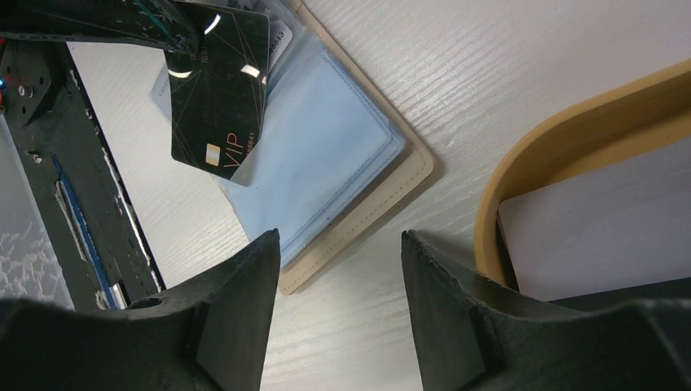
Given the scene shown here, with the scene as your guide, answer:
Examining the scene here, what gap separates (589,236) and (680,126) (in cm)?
4.2

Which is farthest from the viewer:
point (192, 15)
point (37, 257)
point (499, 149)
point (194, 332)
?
point (37, 257)

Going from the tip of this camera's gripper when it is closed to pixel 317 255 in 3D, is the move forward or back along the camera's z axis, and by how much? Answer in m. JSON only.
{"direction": "forward", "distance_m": 0.022}

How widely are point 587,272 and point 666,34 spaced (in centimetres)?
7.9

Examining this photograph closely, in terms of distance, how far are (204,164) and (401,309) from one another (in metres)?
0.129

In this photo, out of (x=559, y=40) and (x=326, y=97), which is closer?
(x=559, y=40)

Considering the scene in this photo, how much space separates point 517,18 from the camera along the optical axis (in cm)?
12.6

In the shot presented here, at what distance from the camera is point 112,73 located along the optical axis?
0.802ft

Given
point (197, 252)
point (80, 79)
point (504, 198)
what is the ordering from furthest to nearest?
point (80, 79)
point (197, 252)
point (504, 198)

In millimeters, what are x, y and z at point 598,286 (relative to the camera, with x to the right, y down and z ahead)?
(69, 24, 94)

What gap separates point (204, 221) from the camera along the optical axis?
8.43 inches

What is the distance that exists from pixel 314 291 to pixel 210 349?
0.111 metres

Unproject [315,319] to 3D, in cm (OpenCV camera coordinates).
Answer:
(-1.4, 6.4, 18.2)

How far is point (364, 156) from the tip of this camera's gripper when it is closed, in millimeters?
36

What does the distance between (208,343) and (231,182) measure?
0.131 m

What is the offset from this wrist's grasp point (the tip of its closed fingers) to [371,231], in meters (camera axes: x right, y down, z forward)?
(0.014, -0.001, 0.012)

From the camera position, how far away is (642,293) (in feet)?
0.289

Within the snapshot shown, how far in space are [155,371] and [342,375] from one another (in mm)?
139

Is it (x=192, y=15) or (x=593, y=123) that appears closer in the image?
(x=593, y=123)

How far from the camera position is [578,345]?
0.043 metres

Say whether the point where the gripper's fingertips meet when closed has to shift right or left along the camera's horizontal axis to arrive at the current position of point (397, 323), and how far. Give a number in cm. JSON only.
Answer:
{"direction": "right", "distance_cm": 2.6}

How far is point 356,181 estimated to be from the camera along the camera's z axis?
15.3 cm

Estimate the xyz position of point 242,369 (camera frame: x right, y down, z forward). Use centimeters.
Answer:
(-2.7, 4.6, 9.4)

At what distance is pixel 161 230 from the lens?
236 mm

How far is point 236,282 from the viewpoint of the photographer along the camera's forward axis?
9.0 cm

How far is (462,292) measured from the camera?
0.082 meters

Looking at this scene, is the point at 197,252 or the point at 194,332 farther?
the point at 197,252
